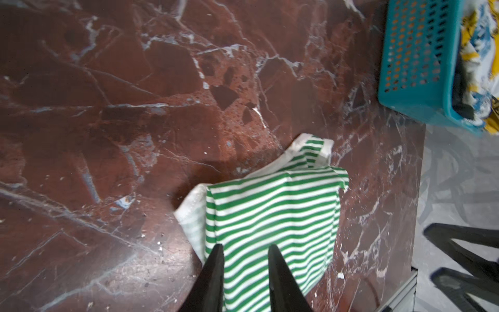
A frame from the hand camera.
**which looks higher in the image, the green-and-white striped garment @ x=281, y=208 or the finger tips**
The green-and-white striped garment @ x=281, y=208.

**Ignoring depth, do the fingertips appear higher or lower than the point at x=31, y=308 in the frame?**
Higher.

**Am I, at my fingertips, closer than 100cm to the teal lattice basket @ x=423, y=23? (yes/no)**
Yes.

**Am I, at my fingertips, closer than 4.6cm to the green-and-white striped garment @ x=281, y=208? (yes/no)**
No.

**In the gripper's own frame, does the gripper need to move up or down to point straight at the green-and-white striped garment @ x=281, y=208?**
Down.

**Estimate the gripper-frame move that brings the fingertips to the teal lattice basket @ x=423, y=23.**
Right: 28.2cm, up: 13.8cm, forward: 27.0cm.

